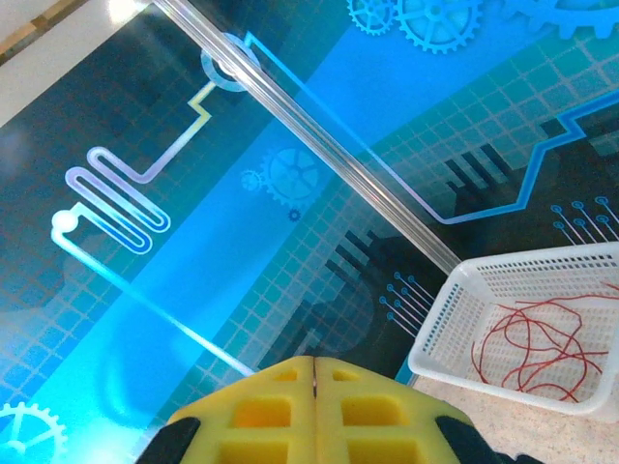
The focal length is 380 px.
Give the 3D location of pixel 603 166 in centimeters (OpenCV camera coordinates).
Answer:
(42.4, -10.1, 54.3)

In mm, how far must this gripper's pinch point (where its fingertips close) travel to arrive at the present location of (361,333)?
813

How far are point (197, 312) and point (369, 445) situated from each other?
73.5 cm

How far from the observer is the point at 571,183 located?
0.597 meters

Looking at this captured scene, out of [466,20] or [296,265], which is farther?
[296,265]

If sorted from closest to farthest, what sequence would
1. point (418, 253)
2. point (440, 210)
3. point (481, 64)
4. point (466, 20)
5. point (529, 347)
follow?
point (466, 20)
point (481, 64)
point (529, 347)
point (440, 210)
point (418, 253)

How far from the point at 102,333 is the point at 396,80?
68.3cm

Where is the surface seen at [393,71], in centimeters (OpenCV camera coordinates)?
(13.7, -27.5, 62.9)

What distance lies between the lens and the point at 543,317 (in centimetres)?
66.9

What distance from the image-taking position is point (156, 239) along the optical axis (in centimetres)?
73.0

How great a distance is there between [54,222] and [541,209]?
87.0 cm

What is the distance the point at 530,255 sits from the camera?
655 millimetres

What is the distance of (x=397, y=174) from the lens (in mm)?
844

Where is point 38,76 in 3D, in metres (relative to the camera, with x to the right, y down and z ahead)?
(-0.495, -0.289, 0.681)

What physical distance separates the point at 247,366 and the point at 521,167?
63.1 centimetres

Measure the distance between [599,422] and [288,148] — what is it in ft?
2.365

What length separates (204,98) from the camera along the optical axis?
795 mm

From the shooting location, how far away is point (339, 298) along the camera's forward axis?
34.07 inches

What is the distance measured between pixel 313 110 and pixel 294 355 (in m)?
0.534

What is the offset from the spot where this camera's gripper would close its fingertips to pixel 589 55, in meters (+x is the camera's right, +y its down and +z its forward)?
(0.329, -0.249, 0.352)

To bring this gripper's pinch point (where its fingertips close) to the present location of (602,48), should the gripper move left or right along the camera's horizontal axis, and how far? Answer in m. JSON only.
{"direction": "right", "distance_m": 0.334}

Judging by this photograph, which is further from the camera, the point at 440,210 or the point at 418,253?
the point at 418,253

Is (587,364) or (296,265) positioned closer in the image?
(587,364)

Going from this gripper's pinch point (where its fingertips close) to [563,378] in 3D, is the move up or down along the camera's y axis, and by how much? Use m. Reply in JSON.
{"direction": "down", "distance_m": 0.182}

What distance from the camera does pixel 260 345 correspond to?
0.786 meters

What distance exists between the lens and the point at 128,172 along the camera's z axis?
723mm

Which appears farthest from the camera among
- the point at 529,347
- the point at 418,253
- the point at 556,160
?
the point at 418,253
